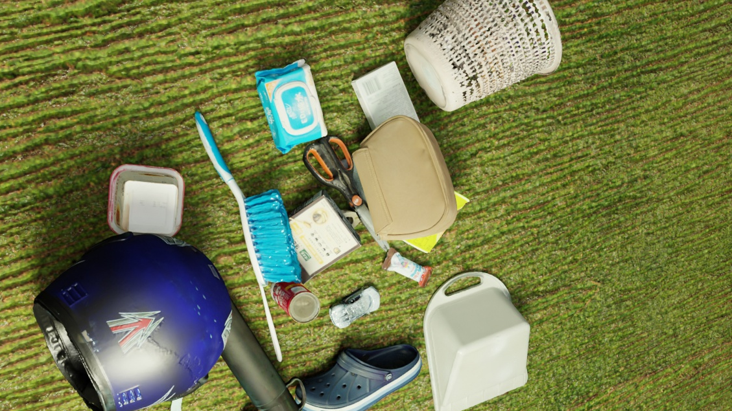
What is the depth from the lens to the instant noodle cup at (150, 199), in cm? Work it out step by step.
Opposite edges: (108, 199), (183, 199)
Real size across the view ≈ 11.6 cm
Size in the image = 183 - 108 = 75 px
Focal length ≈ 590 px
Distance from the camera = focal length × real size / size in the image = 590 × 11.6 / 75 = 91.3 cm
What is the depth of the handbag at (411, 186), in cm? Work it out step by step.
Opposite edges: (386, 120), (424, 236)
Real size across the view ≈ 20.7 cm
Size in the image = √((424 - 386)² + (236 - 120)²) = 122 px
Distance from the camera = focal length × real size / size in the image = 590 × 20.7 / 122 = 100.1 cm
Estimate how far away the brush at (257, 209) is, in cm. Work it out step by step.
Opposite edges: (200, 113), (271, 283)
Real size across the view ≈ 30.3 cm
Size in the image = √((271 - 200)² + (283 - 113)²) = 184 px
Distance from the camera = focal length × real size / size in the image = 590 × 30.3 / 184 = 97.2 cm
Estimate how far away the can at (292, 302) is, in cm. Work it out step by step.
Opposite edges: (272, 283), (312, 320)
Real size across the view ≈ 9.2 cm
Size in the image = √((312 - 272)² + (320 - 283)²) = 54 px
Distance from the camera = focal length × real size / size in the image = 590 × 9.2 / 54 = 100.5 cm
